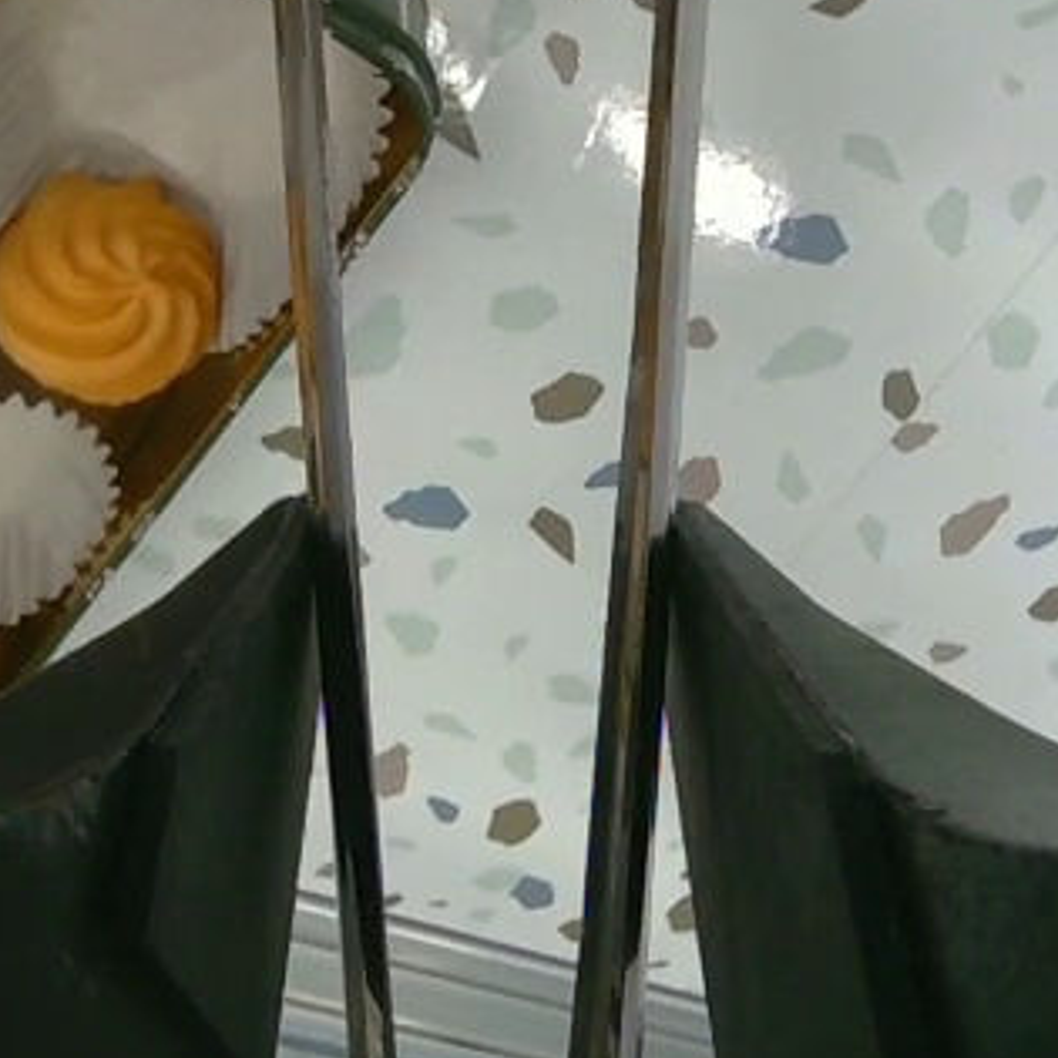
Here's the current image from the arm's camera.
> Is the orange swirl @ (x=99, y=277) too wide for gripper fingers that max out at 2 cm?
A) Yes
B) No
A) Yes
> State which way the orange swirl must move sideways for it to be horizontally centred in the photo.
A) right
B) left
A) right
